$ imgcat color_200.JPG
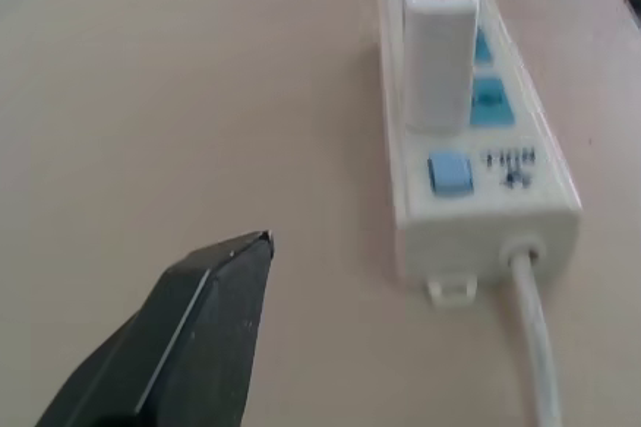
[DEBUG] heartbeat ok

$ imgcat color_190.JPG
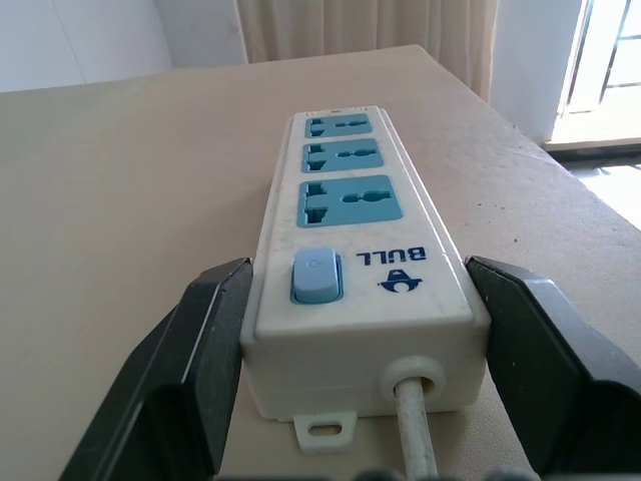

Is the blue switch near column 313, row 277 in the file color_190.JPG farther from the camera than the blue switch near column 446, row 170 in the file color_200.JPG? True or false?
False

